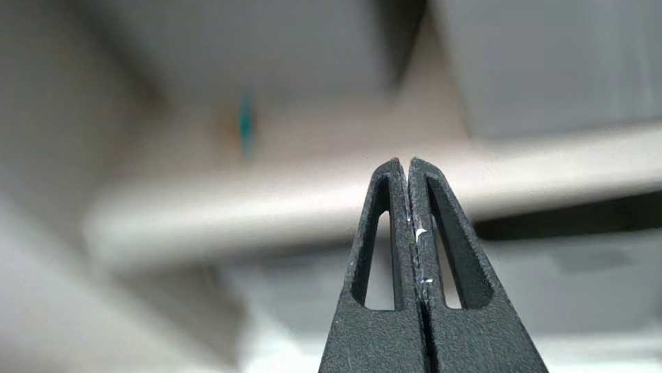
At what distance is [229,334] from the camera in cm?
83.7

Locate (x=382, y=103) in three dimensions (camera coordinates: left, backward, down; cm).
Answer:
(-6.1, -53.4, -9.9)

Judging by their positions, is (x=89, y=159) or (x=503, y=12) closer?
(x=503, y=12)

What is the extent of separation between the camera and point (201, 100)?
2.147ft

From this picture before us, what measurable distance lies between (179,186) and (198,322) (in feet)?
0.996

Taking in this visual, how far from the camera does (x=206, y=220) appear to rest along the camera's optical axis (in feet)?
1.677

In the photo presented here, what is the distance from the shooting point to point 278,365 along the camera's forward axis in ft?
2.762

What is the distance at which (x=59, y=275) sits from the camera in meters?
0.609

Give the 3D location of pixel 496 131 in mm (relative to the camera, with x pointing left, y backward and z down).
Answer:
(-161, -424, -54)

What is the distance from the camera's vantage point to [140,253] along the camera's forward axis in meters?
0.596

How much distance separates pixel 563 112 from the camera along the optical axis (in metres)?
0.391

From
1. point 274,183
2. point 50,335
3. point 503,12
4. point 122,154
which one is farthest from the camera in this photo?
point 50,335

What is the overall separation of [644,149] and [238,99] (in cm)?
48.8

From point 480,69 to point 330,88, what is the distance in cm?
23.4

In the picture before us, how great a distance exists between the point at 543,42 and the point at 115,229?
0.498 metres

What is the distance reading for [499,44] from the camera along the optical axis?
344mm

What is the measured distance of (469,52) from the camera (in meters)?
0.359

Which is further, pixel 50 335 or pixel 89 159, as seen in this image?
pixel 50 335

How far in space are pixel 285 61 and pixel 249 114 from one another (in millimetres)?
93

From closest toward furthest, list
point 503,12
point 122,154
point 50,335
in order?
point 503,12, point 122,154, point 50,335

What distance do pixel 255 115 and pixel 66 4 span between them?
271 millimetres

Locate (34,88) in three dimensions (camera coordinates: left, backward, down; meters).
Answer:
(0.337, -0.532, -0.111)
